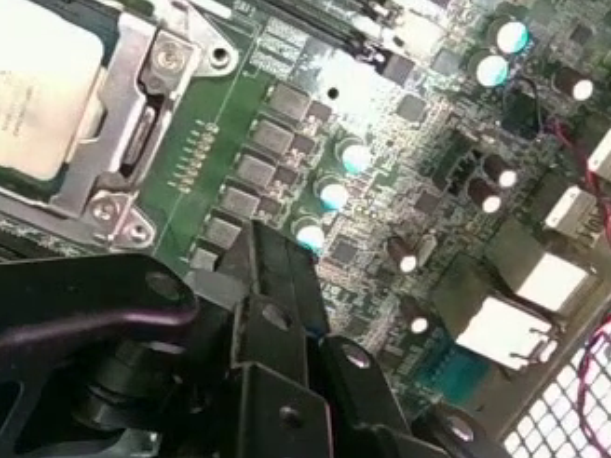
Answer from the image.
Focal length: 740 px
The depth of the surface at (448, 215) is 0.230 m.
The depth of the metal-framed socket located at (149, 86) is 0.200 m.
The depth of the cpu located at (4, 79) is 0.190 m.
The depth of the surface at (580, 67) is 0.217 m.
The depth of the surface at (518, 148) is 0.223 m.
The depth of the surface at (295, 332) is 0.123 m.
